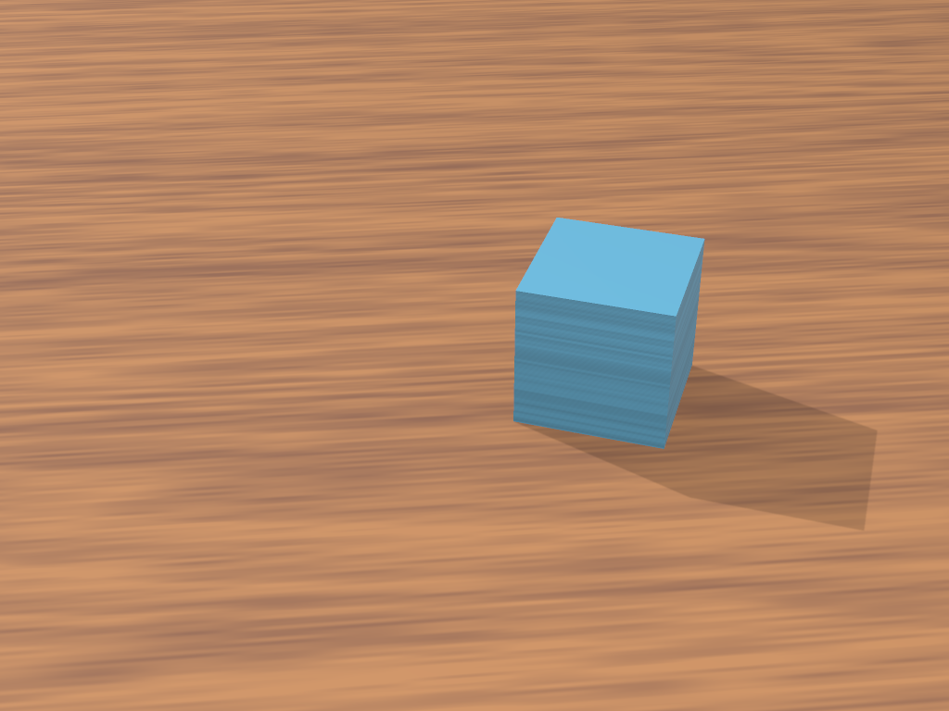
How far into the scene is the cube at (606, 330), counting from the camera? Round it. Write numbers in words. thirteen inches
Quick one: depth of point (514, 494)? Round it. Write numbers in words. thirteen inches
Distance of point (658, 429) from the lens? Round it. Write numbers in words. thirteen inches
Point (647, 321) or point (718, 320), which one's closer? point (647, 321)
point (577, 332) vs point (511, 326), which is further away point (511, 326)
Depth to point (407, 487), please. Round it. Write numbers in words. thirteen inches
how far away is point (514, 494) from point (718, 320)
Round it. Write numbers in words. four inches
